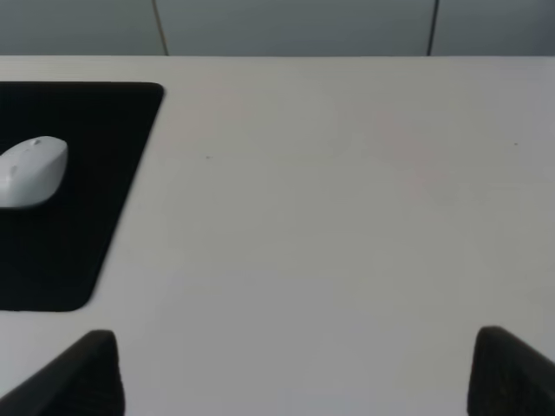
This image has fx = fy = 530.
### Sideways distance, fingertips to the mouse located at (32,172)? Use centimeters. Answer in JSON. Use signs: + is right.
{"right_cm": -22.1}

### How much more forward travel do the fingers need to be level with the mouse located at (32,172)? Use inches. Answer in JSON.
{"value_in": 15.0}

